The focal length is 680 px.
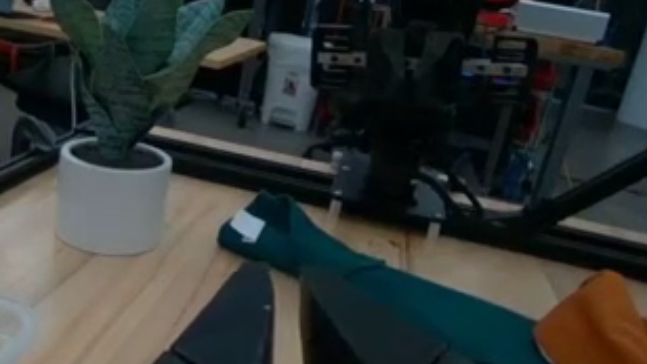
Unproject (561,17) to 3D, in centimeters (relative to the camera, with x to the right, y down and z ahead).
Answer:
(78.4, -54.8, 240.7)

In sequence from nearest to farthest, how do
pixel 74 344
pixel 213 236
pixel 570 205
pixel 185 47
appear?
pixel 74 344
pixel 185 47
pixel 213 236
pixel 570 205

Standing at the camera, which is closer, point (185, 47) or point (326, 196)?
point (185, 47)

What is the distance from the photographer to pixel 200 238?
2.066ft

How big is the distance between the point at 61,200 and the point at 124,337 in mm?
171

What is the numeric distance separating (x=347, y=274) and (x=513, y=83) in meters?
0.210

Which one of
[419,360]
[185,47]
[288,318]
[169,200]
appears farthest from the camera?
[169,200]

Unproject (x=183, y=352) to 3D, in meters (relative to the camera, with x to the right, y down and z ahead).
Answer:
(-0.015, 0.019, 0.073)

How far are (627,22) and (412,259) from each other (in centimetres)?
536.4

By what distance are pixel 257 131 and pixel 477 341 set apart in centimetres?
457.3

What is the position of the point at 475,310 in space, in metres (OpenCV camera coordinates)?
(0.121, 0.105, 0.578)

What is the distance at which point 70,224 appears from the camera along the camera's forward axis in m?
0.555

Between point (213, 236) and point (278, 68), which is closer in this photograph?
point (213, 236)

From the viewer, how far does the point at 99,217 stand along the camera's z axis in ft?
1.791

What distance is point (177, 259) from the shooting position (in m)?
0.574

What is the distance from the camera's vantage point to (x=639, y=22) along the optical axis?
5435 mm

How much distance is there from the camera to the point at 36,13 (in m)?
2.312

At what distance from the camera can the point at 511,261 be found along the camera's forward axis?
74.7 cm

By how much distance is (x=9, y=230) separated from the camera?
0.557m

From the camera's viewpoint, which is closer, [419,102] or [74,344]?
[74,344]

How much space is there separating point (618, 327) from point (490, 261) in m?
0.220

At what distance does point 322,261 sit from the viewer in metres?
0.585

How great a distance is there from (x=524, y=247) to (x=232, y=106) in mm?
4886
